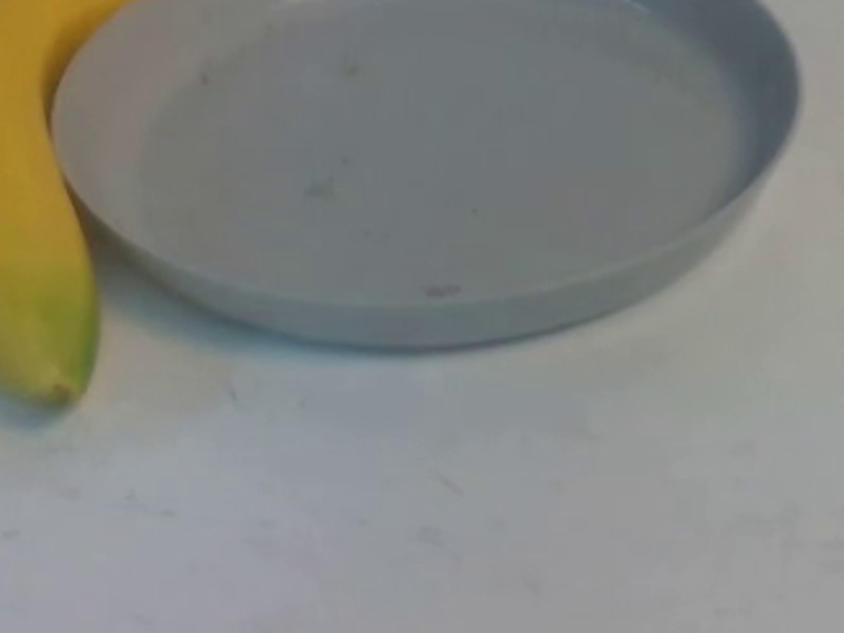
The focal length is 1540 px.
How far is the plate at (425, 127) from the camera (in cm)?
34.6
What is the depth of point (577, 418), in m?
0.30
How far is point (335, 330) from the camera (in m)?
0.31
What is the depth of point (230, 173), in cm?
35.9
